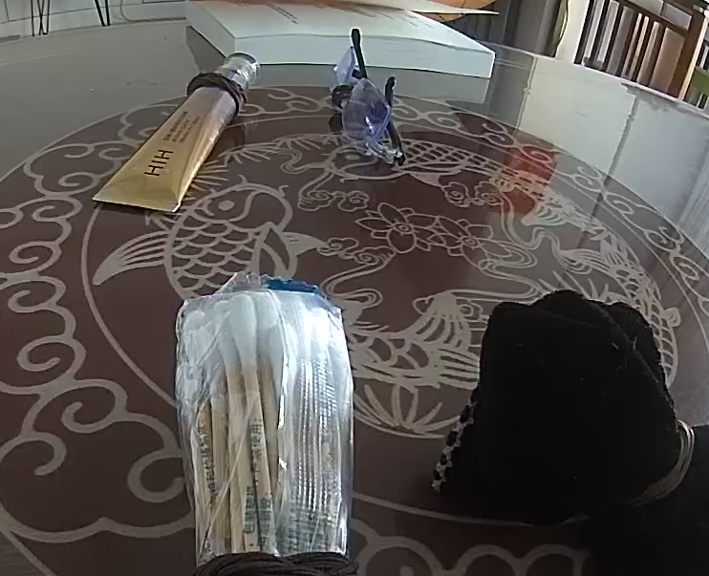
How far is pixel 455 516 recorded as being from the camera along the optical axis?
0.441 feet

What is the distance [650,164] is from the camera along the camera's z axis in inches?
15.71

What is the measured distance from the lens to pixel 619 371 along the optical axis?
11.5 cm

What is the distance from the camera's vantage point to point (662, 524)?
4.73 inches

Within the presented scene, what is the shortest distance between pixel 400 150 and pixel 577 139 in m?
0.177

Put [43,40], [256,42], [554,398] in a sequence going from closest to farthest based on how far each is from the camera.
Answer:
1. [554,398]
2. [256,42]
3. [43,40]

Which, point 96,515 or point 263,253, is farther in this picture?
point 263,253

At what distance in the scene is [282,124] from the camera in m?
0.293

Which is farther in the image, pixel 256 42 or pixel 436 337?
pixel 256 42

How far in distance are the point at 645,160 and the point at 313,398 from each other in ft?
1.295

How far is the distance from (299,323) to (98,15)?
106.31 inches

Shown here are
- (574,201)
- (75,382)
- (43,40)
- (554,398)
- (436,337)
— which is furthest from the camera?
(43,40)

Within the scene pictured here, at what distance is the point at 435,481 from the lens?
0.139 m

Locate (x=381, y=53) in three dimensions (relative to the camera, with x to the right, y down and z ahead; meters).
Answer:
(0.028, -0.171, 0.405)

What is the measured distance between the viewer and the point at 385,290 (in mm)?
197

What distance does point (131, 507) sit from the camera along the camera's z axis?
117 mm

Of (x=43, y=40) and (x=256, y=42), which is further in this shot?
(x=43, y=40)

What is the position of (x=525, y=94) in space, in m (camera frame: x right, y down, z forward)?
(0.141, -0.160, 0.444)

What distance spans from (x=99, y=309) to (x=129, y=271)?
0.066 feet

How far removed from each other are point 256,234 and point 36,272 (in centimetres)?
7.7

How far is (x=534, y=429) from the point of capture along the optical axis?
12.0 cm

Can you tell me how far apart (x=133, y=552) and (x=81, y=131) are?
223mm

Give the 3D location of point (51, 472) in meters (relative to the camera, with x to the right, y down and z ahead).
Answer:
(-0.071, 0.041, 0.120)
